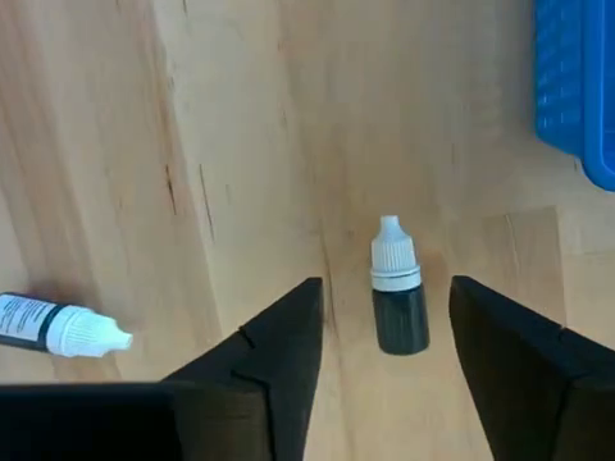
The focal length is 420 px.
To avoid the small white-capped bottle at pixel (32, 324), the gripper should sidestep right.
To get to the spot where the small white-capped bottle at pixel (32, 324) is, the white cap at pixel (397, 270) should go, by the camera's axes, 5.0 inches left, 0.8 inches down and 0.1 inches forward.
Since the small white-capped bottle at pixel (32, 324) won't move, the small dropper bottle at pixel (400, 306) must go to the left in the image to meet it.
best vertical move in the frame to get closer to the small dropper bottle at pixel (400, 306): down
